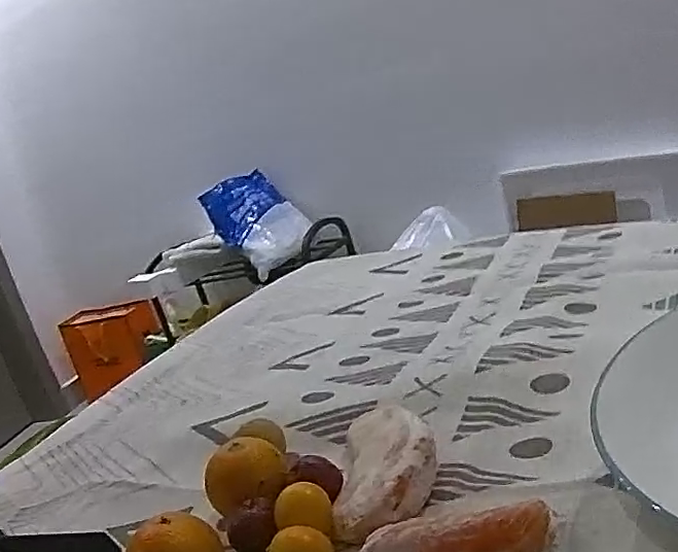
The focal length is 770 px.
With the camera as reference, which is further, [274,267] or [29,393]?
[29,393]

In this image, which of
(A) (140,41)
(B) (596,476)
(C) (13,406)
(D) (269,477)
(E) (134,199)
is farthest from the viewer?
(C) (13,406)

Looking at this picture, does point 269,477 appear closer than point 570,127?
Yes

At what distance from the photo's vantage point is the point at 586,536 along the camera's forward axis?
24.3cm

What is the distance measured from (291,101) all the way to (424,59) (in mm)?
413

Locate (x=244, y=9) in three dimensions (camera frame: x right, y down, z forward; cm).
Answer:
(-28.2, -75.4, 207.1)

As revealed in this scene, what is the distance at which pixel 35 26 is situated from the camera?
2486 mm

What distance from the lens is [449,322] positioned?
0.47 meters

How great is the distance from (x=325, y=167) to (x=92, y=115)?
0.93 m

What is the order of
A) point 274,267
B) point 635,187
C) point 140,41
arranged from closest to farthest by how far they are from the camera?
point 635,187 → point 274,267 → point 140,41

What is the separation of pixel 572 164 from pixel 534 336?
1.44 m

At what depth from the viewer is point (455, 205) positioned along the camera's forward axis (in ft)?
6.44

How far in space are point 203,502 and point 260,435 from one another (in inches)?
1.71

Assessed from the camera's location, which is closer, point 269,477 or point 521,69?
point 269,477

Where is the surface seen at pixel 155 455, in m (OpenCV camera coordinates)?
(-0.104, 0.096, 0.414)

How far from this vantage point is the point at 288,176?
2195 mm

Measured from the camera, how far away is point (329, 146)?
2.10m

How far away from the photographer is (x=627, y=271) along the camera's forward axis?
0.46m

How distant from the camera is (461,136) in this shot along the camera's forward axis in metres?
1.89

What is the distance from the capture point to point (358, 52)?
1.95m

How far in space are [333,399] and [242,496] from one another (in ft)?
0.31

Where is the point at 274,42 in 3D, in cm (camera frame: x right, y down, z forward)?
(-19.3, -64.8, 206.4)

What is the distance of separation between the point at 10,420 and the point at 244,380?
2.71 metres
